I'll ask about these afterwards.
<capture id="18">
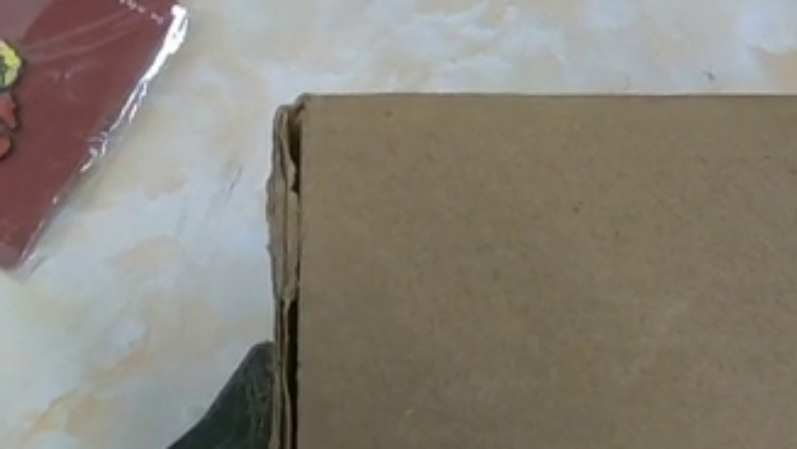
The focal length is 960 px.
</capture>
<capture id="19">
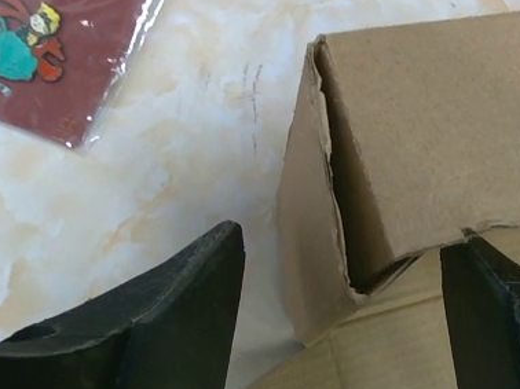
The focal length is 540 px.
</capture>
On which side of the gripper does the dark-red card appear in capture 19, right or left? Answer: Left
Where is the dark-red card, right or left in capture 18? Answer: Left
